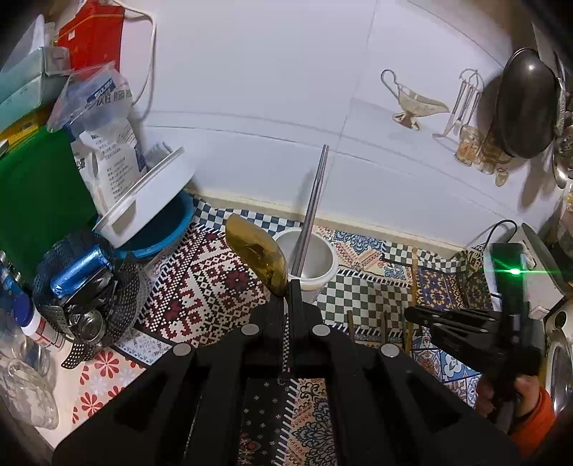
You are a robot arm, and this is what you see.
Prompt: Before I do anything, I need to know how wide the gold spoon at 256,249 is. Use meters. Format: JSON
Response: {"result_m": 0.019}

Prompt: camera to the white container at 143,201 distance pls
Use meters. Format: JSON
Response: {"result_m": 0.218}

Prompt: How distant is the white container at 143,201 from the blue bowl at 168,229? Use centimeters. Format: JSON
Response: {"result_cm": 10.1}

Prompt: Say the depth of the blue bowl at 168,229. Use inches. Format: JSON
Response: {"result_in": 12.3}

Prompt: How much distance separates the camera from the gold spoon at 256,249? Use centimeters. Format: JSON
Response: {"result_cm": 10.0}

